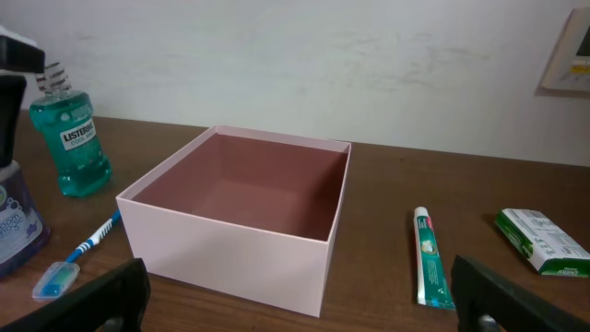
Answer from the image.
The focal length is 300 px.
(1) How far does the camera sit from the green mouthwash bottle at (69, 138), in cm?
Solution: 38.1
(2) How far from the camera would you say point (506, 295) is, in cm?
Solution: 7.0
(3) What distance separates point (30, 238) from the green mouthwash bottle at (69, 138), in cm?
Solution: 13.0
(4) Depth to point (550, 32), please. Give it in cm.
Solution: 47.6
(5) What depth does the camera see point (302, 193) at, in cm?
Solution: 43.9
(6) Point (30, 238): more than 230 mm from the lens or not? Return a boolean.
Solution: true
